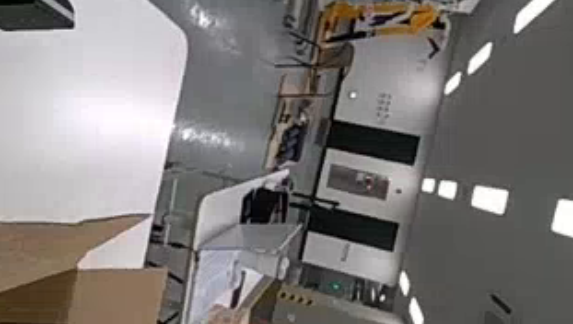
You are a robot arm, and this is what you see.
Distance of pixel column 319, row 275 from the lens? about 10.747 meters
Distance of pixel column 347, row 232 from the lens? about 10.665 meters
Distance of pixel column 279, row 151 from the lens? about 5.206 meters
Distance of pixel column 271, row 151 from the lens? about 4.894 meters
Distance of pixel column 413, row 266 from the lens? about 8.814 meters
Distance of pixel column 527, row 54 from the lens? about 5.074 meters
